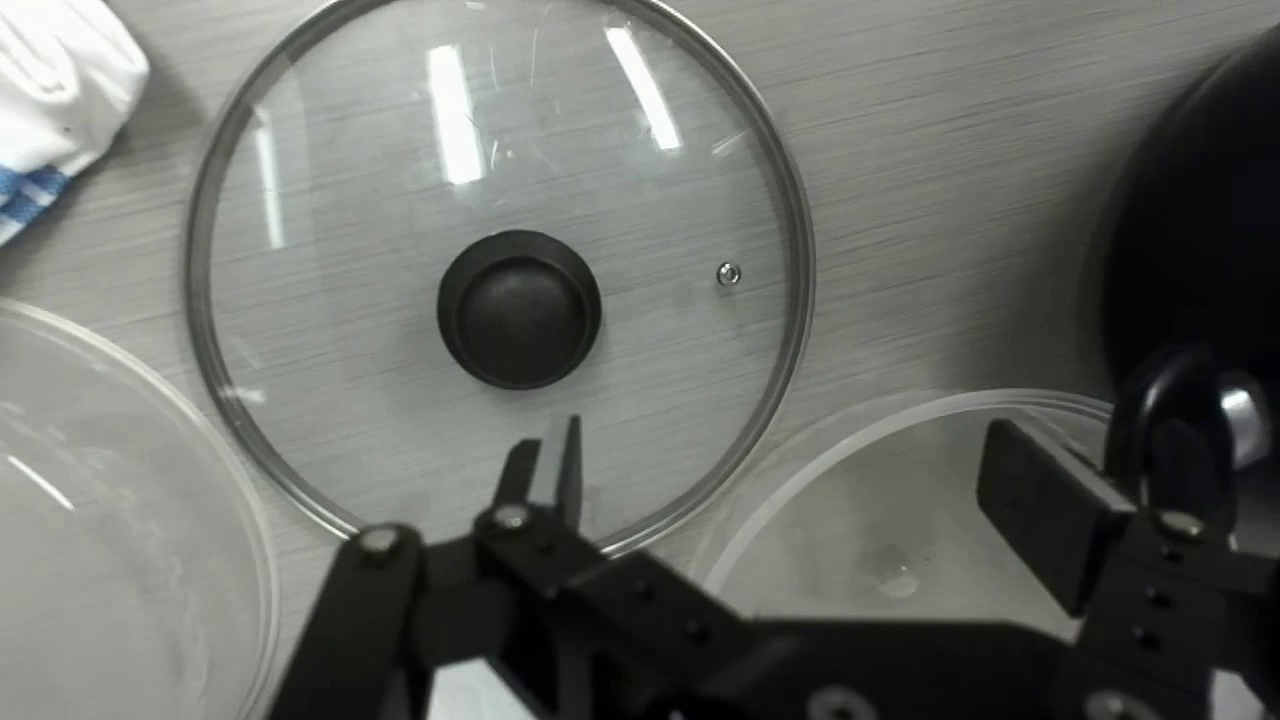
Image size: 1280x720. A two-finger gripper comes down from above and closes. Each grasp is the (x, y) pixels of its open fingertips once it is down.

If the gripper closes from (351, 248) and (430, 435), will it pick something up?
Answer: No

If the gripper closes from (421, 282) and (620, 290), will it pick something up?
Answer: Yes

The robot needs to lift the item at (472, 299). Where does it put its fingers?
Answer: [[412, 297], [627, 304]]

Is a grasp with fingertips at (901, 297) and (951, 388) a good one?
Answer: No

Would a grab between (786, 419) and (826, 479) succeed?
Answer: Yes

